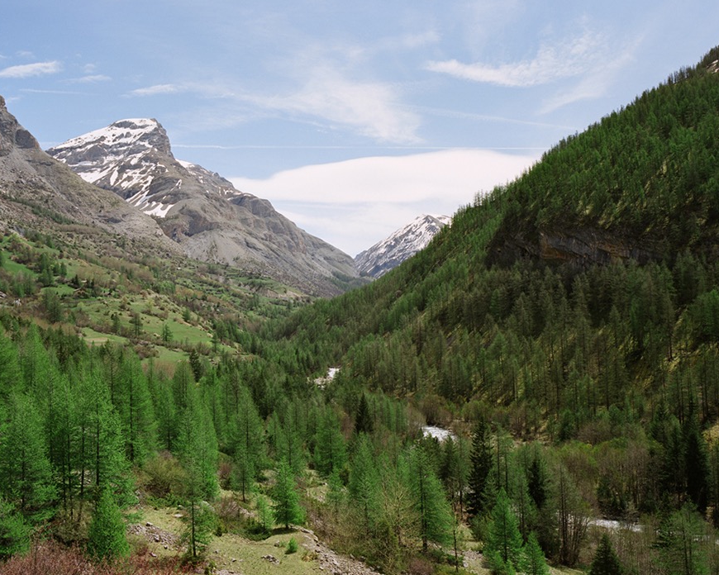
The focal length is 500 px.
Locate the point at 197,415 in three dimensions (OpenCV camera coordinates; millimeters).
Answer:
(-21898, 17444, 66333)

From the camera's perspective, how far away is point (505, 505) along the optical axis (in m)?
54.6

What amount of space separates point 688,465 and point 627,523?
42.3ft

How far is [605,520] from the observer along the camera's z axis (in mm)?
76401

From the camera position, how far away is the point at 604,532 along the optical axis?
6244 cm

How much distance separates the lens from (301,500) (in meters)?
61.4

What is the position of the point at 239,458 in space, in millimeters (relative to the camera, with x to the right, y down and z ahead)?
(-15168, 21521, 61811)

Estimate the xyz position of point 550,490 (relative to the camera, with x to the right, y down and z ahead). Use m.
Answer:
(25.05, 26.72, 65.98)

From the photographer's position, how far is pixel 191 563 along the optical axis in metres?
34.4

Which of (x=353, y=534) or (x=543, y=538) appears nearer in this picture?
(x=353, y=534)

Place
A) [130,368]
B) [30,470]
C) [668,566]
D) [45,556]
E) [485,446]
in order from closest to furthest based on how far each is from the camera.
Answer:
1. [45,556]
2. [30,470]
3. [668,566]
4. [130,368]
5. [485,446]

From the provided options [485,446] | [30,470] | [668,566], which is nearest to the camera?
[30,470]

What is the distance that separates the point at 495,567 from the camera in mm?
53752

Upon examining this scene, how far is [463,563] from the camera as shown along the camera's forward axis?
54.3 m

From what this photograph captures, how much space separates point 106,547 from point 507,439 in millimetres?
63628

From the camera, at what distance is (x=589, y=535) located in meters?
67.9

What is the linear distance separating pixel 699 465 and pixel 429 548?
47976 millimetres

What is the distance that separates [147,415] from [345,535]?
27.6m

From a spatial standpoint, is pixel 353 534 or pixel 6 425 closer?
pixel 6 425

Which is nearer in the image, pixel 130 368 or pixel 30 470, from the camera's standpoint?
pixel 30 470

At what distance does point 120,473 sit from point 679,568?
162 feet

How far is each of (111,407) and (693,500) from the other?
273ft

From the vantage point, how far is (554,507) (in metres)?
65.0
